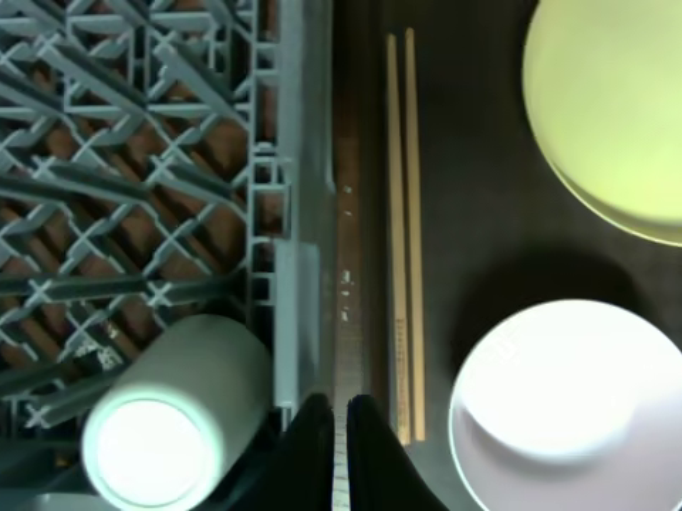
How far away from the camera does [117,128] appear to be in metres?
0.272

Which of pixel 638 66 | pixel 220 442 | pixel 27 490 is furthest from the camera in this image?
pixel 638 66

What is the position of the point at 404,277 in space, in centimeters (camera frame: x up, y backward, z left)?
(-1.3, -26.7, -3.6)

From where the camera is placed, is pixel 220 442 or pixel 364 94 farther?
pixel 364 94

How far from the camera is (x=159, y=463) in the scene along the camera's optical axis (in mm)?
177

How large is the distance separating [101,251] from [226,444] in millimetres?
151

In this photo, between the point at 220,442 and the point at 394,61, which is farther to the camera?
the point at 394,61

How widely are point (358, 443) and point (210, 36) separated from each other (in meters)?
0.265

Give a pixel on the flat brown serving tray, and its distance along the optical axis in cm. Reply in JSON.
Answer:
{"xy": [465, 213], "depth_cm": 26.8}

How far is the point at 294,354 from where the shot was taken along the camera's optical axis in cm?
17.6

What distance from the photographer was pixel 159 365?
18.8 centimetres

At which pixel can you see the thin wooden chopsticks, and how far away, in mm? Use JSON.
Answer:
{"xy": [401, 226], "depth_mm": 267}

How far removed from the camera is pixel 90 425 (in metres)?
0.178

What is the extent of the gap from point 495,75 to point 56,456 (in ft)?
1.098

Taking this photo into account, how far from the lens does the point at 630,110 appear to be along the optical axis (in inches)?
10.25

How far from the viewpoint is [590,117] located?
0.858 feet

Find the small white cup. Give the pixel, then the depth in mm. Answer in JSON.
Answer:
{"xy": [174, 423], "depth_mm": 176}

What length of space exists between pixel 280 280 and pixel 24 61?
0.236 meters

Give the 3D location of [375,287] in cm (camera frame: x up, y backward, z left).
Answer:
(-1.8, -26.8, -2.0)

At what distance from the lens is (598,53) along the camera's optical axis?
0.261 meters
